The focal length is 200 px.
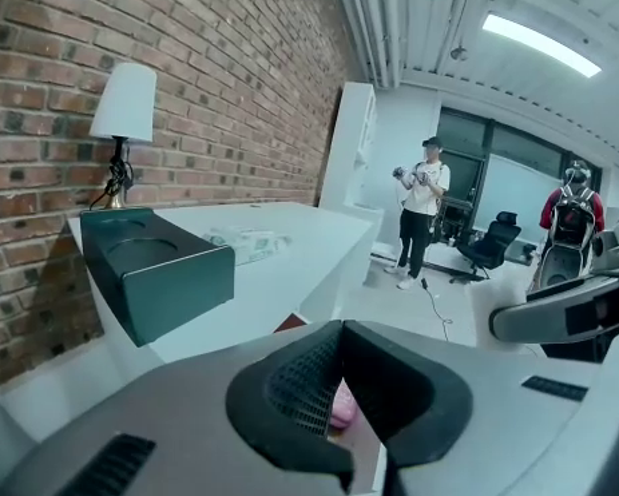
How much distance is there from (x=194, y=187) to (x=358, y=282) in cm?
175.8

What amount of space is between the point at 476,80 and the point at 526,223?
273.4 centimetres

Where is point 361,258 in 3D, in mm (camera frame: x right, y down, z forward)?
(528, 116, 2018)

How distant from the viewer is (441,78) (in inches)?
82.76

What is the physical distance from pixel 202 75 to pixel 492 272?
4.135 metres

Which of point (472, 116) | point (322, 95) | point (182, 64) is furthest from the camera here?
point (472, 116)

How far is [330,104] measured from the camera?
5.459 feet

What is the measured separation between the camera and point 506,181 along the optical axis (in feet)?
7.954

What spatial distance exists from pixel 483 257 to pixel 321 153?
8.853ft

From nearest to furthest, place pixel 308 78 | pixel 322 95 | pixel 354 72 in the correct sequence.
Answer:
pixel 308 78
pixel 322 95
pixel 354 72

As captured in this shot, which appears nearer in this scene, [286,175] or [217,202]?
[217,202]

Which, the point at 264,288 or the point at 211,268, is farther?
the point at 264,288

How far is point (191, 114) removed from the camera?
634mm

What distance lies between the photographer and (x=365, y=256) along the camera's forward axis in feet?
6.550

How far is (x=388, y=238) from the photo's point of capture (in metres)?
3.077

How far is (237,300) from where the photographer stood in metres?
0.317

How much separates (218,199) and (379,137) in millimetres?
2808

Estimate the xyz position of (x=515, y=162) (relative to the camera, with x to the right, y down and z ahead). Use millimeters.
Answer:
(3638, -1454, 2277)

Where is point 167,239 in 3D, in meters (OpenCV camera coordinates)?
(-0.204, -0.007, 0.270)

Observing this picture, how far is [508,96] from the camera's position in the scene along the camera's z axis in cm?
175.2

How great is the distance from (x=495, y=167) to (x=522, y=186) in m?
0.672

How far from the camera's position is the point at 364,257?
200.5 centimetres

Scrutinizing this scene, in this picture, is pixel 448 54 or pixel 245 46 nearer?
pixel 245 46
